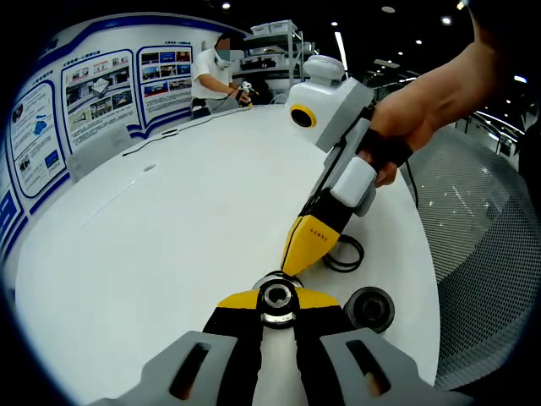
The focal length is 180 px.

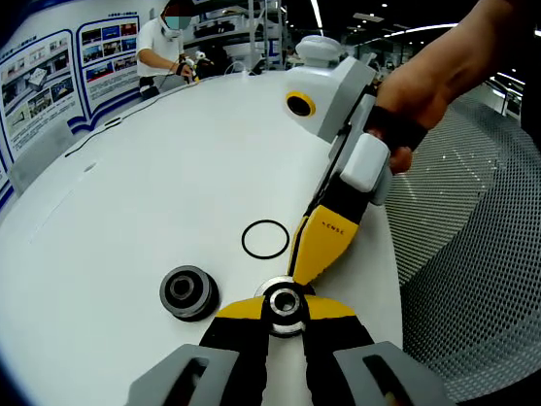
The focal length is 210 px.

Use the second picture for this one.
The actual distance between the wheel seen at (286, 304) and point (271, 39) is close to 364.7 centimetres.
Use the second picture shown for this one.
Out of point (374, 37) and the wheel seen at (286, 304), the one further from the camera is point (374, 37).
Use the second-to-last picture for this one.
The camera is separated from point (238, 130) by 62.3 centimetres.
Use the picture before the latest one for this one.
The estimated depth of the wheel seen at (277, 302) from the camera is 12.5 centimetres.
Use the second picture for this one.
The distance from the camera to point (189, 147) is 34.9 centimetres.
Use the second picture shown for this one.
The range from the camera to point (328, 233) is 11.9 centimetres.
